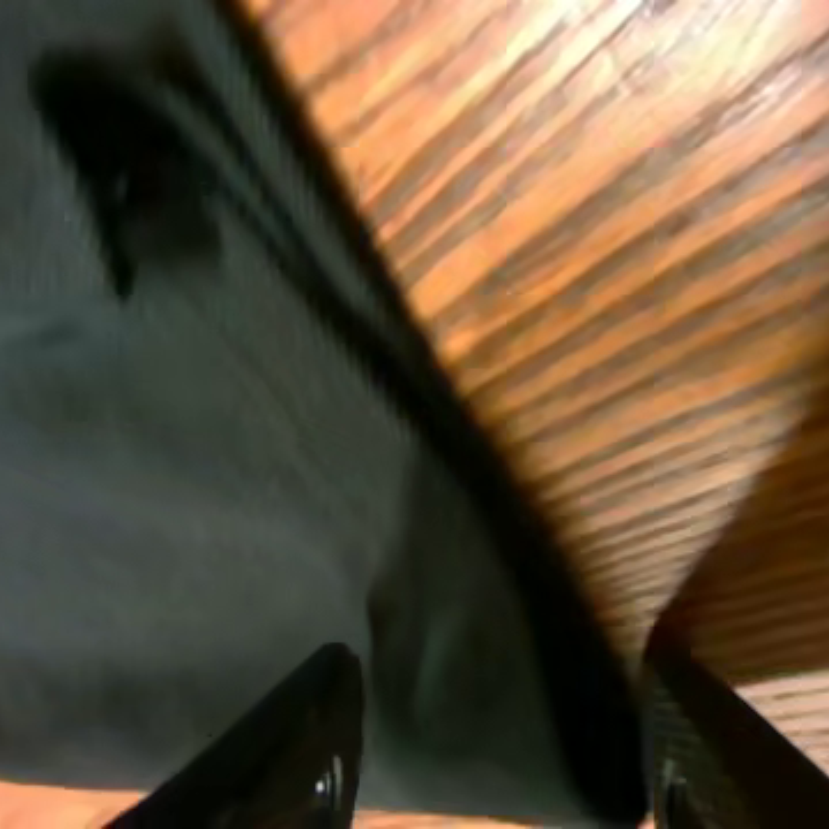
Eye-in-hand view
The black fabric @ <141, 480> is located 5.9 centimeters from the end effector's fingertips.
